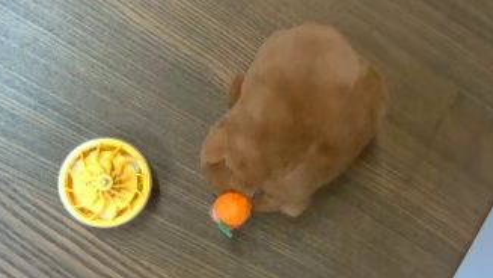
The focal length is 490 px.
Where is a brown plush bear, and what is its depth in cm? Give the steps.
Location: (293, 132)
Endpoints: (230, 189), (353, 51)
Apparent size = √((353 - 230)² + (189 - 51)²) = 185 px
True size ≈ 10.0 cm
Distance = focal length · true size / apparent size = 490 · 10.0 / 185 = 26.5 cm
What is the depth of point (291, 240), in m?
0.325
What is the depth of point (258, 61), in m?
0.282
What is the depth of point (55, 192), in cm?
29.4
